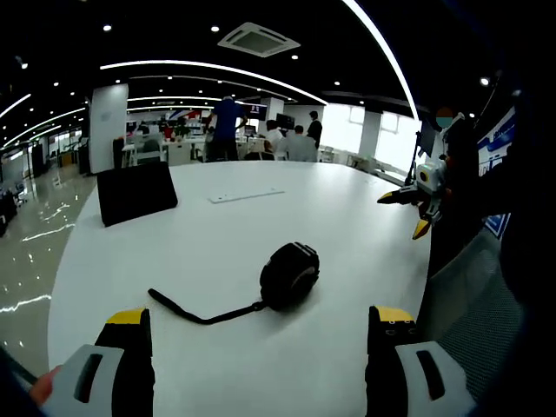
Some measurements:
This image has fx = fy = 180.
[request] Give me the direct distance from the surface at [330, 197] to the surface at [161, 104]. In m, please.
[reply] 7.02 m.
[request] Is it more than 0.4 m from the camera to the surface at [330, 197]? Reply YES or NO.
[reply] YES.
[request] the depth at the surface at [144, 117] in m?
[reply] 4.58 m.
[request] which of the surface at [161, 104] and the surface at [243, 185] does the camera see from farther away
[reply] The surface at [161, 104].
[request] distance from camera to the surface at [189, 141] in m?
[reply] 2.77 m.
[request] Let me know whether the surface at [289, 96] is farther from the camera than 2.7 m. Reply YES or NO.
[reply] YES.
